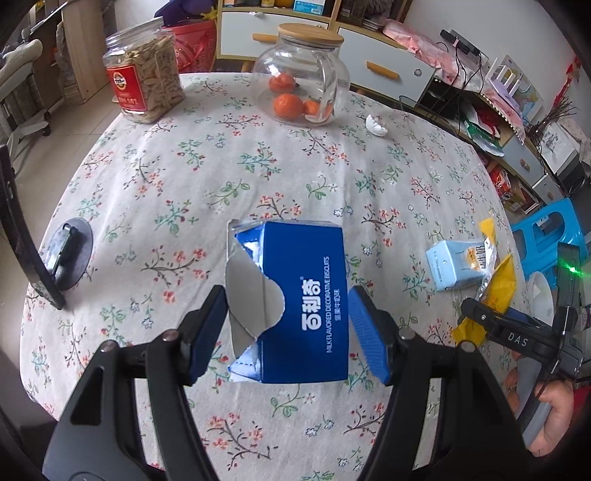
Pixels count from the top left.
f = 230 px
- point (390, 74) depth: 58 centimeters
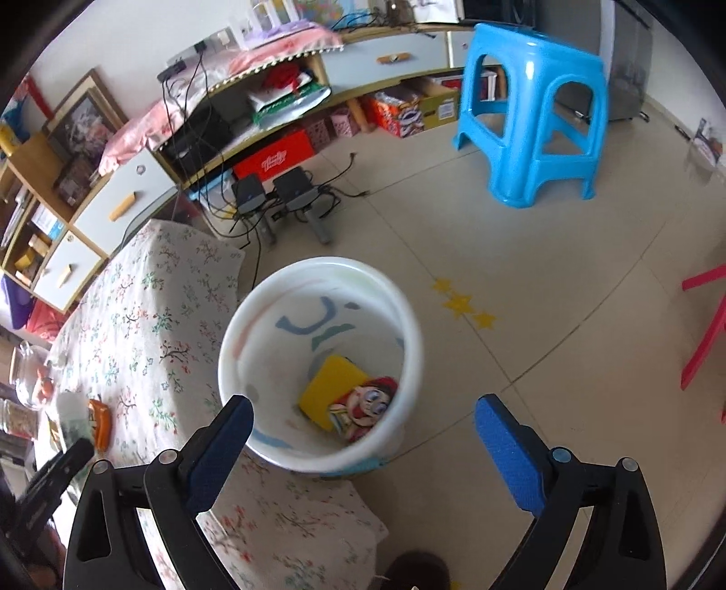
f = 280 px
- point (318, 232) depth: 66 centimeters
